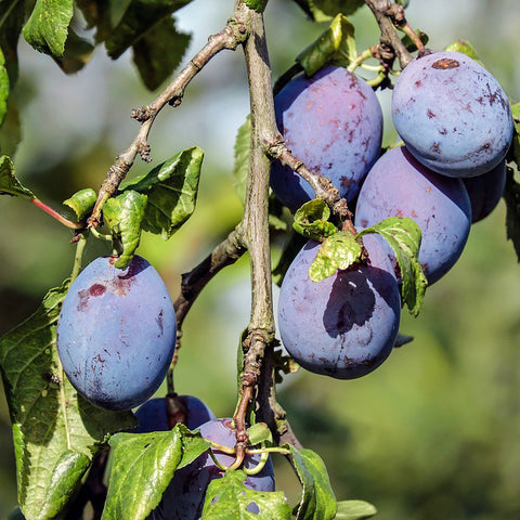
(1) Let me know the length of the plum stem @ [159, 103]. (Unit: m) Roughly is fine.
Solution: 0.08
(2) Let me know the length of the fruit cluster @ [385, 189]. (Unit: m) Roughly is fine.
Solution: 0.11
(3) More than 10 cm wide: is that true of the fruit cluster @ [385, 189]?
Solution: no
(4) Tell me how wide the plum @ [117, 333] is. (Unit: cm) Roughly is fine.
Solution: 4
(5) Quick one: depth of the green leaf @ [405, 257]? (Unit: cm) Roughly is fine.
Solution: 40
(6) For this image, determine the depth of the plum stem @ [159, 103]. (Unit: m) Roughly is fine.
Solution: 0.42
